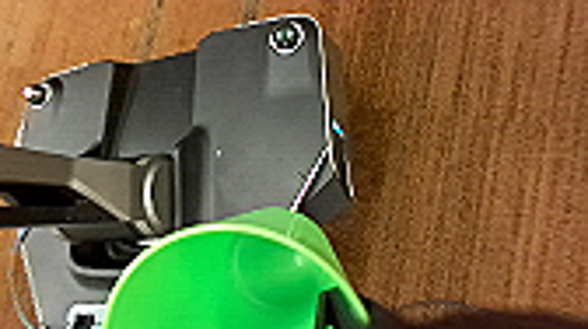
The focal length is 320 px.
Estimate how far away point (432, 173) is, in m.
0.670
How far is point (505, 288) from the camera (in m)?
0.609
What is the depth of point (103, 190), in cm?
38.5
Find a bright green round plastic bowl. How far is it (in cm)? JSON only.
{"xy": [236, 250], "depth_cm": 18.1}
